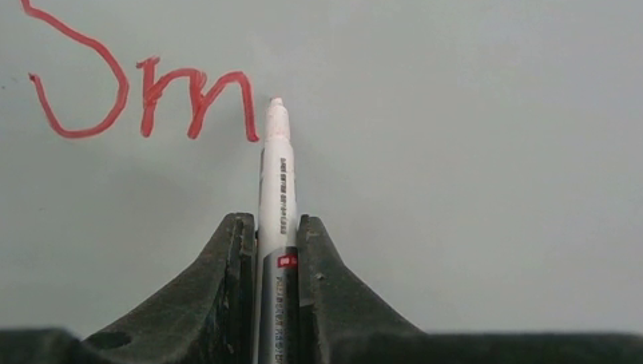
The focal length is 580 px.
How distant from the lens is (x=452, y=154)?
233 mm

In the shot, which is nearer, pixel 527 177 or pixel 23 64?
pixel 23 64

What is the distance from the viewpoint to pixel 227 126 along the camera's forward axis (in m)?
0.213

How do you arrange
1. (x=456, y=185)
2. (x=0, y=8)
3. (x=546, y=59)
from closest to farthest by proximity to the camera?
(x=0, y=8) < (x=546, y=59) < (x=456, y=185)

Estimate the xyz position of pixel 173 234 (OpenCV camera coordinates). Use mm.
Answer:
(-61, 21, 235)

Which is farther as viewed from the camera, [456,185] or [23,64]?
[456,185]

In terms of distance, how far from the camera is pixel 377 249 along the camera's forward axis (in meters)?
0.253

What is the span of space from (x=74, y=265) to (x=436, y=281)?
0.157 meters

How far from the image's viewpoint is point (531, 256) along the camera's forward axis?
267mm

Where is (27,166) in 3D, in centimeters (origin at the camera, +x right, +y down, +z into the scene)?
(-10.9, -0.6, 21.1)

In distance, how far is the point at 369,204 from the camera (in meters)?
0.240

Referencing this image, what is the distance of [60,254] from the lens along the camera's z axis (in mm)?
232

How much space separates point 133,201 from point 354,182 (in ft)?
0.288

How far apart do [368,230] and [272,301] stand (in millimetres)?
132

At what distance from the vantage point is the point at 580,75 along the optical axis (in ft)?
0.731

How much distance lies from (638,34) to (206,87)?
0.161m

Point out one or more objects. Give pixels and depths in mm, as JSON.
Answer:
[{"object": "red marker", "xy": [274, 178], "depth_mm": 156}]

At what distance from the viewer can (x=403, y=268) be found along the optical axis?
0.261 m
